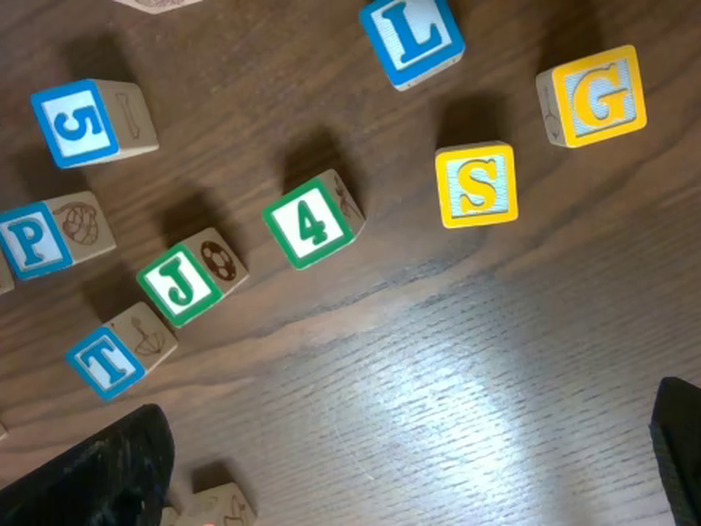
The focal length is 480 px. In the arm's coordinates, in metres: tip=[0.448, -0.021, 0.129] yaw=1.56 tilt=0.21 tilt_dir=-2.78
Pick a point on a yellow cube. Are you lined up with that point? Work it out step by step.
Yellow cube: pixel (592, 94)
Spot straight below the gripper: (420, 266)
Offset right in the image ≈ 0.063 m
Offset up in the image ≈ 0.075 m
Image right, in the arm's axes = (cos(yaw), sin(yaw)) = (cos(1.56), sin(1.56)) = (0.011, 1.000)
Image up, in the arm's axes = (-sin(yaw), cos(yaw)) = (-1.000, 0.011)
Move = offset right × image right + offset up × image up = 0.063 × (0.011, 1.000) + 0.075 × (-1.000, 0.011) = (-0.074, 0.064) m
Goal = tip + move = (0.448, -0.021) + (-0.074, 0.064) = (0.374, 0.043) m
Length of the move = √((-0.074)² + 0.064²) = 0.098 m
Lined up (within 0.02 m)? 0.098 ≥ 0.02, so no
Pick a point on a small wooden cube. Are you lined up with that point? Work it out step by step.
Small wooden cube: pixel (91, 111)
Spot straight below the gripper: (420, 266)
Offset right in the image ≈ -0.132 m
Offset up in the image ≈ 0.070 m
Image right, in the arm's axes = (cos(yaw), sin(yaw)) = (cos(1.56), sin(1.56)) = (0.011, 1.000)
Image up, in the arm's axes = (-sin(yaw), cos(yaw)) = (-1.000, 0.011)
Move = offset right × image right + offset up × image up = -0.132 × (0.011, 1.000) + 0.070 × (-1.000, 0.011) = (-0.071, -0.131) m
Goal = tip + move = (0.448, -0.021) + (-0.071, -0.131) = (0.377, -0.152) m
Length of the move = √((-0.071)² + (-0.131)²) = 0.149 m
Lined up (within 0.02 m)? 0.149 ≥ 0.02, so no
